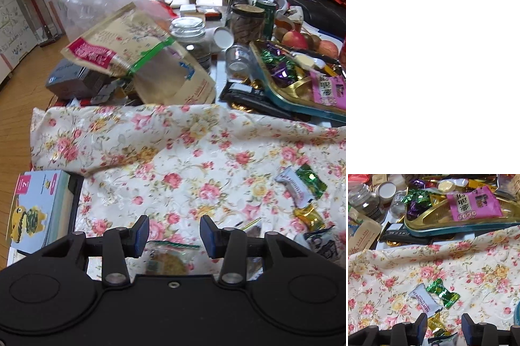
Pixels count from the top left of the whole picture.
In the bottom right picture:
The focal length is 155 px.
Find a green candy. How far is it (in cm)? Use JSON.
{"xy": [442, 292], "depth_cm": 27.0}
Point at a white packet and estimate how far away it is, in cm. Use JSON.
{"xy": [424, 301], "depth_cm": 26.7}
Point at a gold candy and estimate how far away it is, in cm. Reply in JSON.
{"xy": [436, 325], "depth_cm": 24.3}
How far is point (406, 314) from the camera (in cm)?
27.7
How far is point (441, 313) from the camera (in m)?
0.268
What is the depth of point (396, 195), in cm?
36.0
